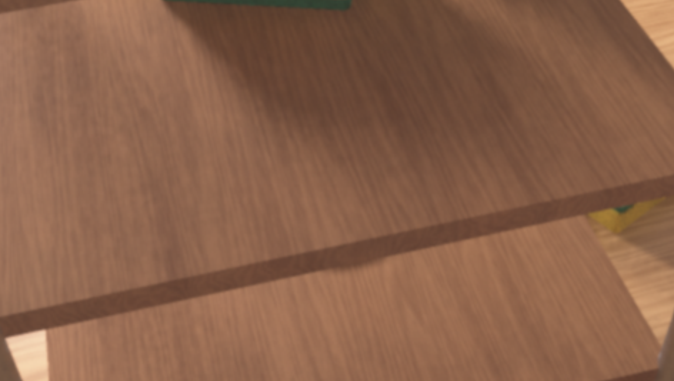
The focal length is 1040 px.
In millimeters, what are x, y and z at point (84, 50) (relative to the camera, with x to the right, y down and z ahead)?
(-115, -64, 468)

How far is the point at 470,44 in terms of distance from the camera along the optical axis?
464mm

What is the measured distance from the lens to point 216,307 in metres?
0.543

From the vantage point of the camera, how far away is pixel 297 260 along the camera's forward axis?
38.7 cm

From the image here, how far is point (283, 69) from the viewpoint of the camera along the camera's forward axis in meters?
0.456

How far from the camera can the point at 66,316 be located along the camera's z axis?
0.376m

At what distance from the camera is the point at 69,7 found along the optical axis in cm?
49.1

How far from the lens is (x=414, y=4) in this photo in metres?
0.485

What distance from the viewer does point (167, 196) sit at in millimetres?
405

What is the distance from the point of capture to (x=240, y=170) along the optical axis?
1.359 ft
